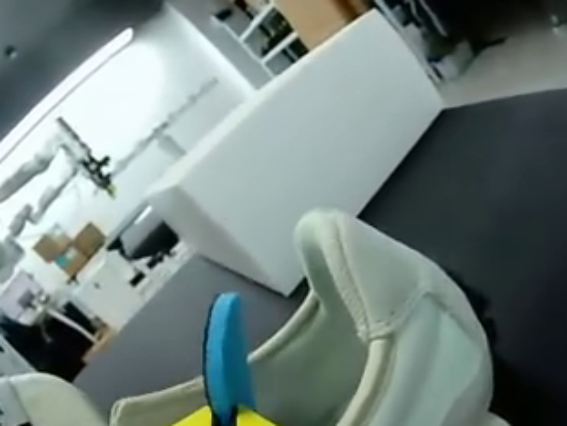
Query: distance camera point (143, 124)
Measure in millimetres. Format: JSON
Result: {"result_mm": 4360}
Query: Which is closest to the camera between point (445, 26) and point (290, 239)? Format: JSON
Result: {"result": "point (290, 239)"}
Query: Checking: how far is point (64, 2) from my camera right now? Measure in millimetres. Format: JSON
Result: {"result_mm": 3688}
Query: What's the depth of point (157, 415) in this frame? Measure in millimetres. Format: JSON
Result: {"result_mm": 119}
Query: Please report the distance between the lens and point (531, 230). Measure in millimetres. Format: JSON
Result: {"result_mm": 205}
